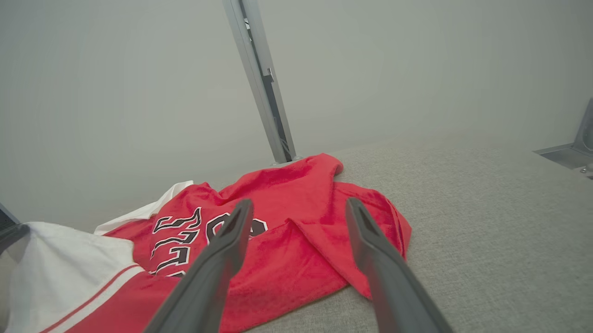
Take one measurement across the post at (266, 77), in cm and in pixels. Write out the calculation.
True size ≈ 7.3 cm
Edges: (249, 83), (276, 74)
Size in pixels = sqrt((276 - 249)^2 + (83 - 74)^2) = 28 px
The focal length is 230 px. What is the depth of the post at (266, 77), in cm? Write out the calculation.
Distance = focal length * true size / size in pixels = 230 * 7.3 / 28 = 60.0 cm
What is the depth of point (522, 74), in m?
0.594
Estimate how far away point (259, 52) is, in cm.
57.0
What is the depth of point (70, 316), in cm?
18.7
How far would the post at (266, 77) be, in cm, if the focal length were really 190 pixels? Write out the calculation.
Distance = focal length * true size / size in pixels = 190 * 7.3 / 28 = 49.5 cm
